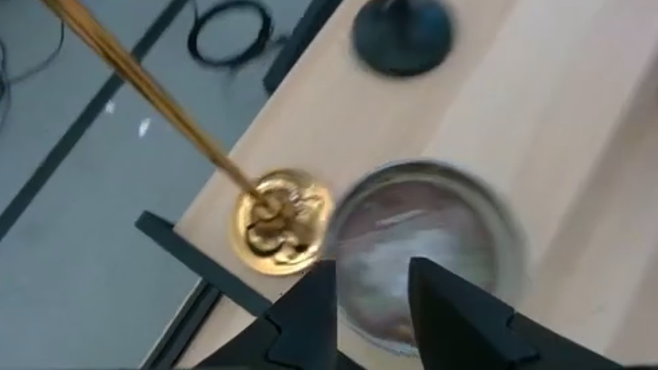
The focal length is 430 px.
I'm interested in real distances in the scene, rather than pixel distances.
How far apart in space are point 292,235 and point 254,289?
0.039 meters

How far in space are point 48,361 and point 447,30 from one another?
1591mm

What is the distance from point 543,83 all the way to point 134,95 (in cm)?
163.3

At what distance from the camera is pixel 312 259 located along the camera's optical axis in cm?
25.4

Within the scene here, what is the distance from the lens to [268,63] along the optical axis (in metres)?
1.560

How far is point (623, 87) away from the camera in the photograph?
0.851ft

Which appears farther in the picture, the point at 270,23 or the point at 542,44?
the point at 270,23

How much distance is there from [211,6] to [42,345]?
1.336 m

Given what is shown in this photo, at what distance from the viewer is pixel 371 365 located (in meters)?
0.233

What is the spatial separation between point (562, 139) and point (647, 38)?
88 millimetres

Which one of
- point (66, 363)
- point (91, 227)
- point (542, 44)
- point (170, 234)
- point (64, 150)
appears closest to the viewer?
point (170, 234)

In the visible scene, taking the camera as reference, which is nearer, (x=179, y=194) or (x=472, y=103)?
(x=472, y=103)

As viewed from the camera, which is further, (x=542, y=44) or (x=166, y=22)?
(x=166, y=22)

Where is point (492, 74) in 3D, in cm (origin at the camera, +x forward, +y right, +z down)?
(27.7, 10.4, -7.0)

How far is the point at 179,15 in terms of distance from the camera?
1.700 metres

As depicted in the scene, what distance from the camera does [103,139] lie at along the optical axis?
1.594m

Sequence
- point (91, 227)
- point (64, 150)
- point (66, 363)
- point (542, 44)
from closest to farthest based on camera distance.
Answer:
point (542, 44), point (66, 363), point (91, 227), point (64, 150)

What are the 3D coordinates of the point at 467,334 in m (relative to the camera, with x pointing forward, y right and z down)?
(0.070, 0.023, 0.025)

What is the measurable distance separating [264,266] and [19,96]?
1.930 meters

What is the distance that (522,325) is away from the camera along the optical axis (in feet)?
0.225

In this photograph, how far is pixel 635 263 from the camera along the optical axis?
1.186 ft

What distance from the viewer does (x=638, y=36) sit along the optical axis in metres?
0.269

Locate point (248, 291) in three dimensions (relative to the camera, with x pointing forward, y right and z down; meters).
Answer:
(0.243, -0.046, 0.061)
